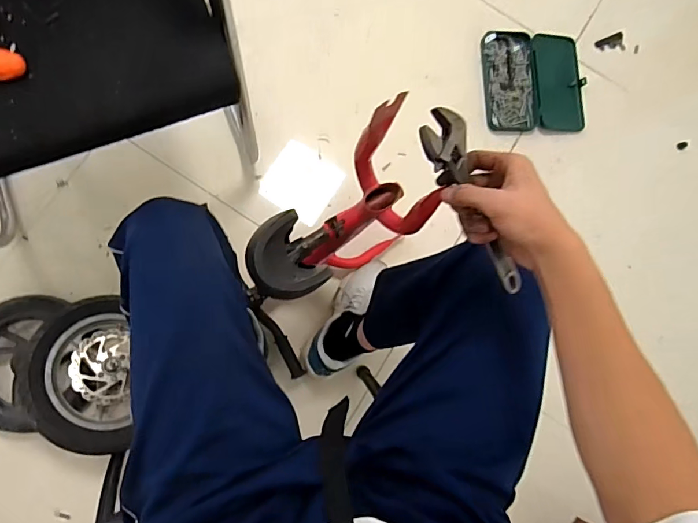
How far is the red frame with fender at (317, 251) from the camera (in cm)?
54.7
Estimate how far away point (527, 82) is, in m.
1.092
